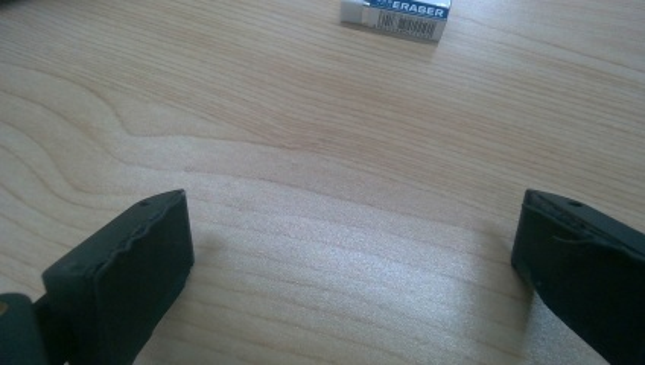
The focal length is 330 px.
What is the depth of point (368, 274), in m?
0.094
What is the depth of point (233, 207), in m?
0.104
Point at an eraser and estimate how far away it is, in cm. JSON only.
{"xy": [396, 15], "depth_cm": 13.2}
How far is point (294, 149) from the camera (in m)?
0.113
